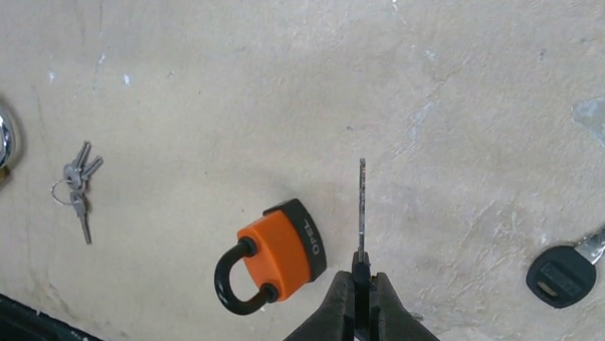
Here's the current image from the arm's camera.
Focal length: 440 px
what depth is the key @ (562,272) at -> Approximately 196 mm
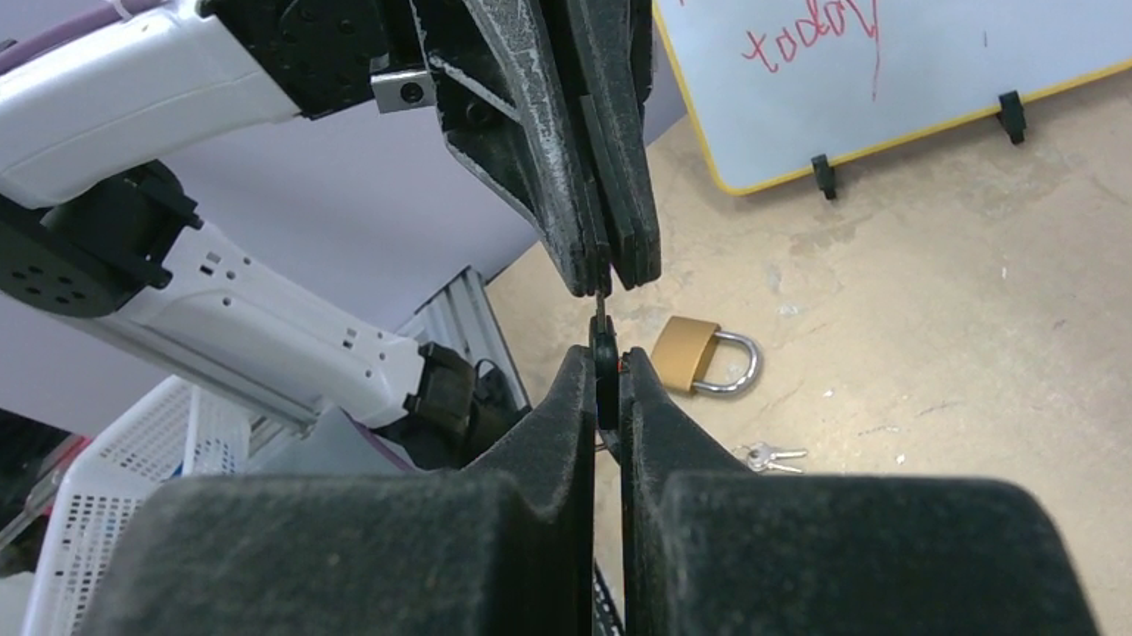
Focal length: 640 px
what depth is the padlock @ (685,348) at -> Approximately 556 mm
